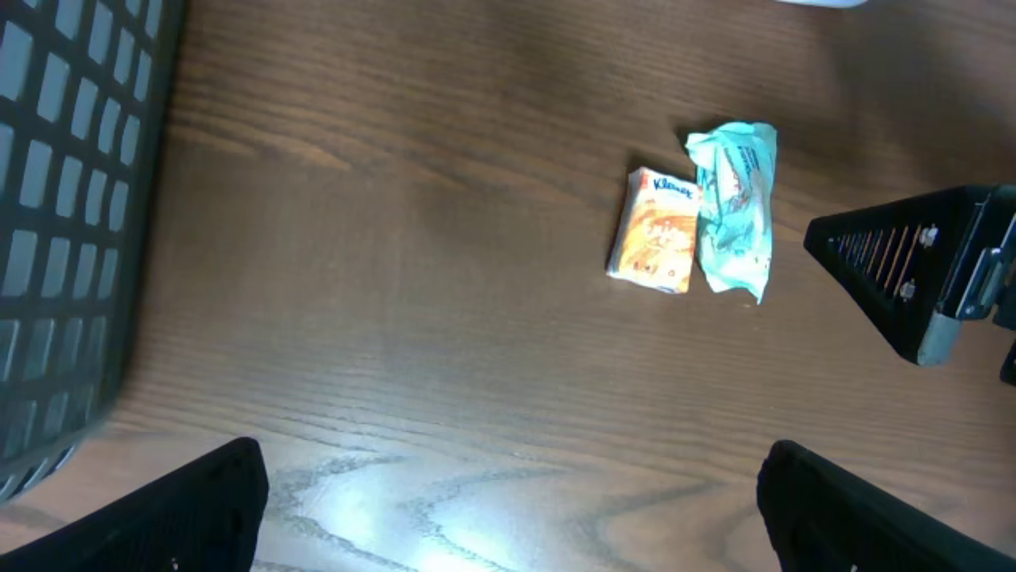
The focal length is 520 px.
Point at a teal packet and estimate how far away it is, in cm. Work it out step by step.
Location: (732, 151)
Edge pixels: (731, 123), (731, 288)
Size in the image = 288 - 123 = 165 px
True size ≈ 11.2 cm
Distance = focal length × true size / size in the image = 520 × 11.2 / 165 = 35.3 cm
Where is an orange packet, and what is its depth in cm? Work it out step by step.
Location: (654, 245)
Edge pixels: (646, 285), (671, 177)
Size in the image = √((671 - 646)² + (285 - 177)²) = 111 px
True size ≈ 7.3 cm
Distance = focal length × true size / size in the image = 520 × 7.3 / 111 = 34.2 cm
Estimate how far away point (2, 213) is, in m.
0.191
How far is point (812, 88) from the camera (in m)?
0.393
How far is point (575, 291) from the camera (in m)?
0.358
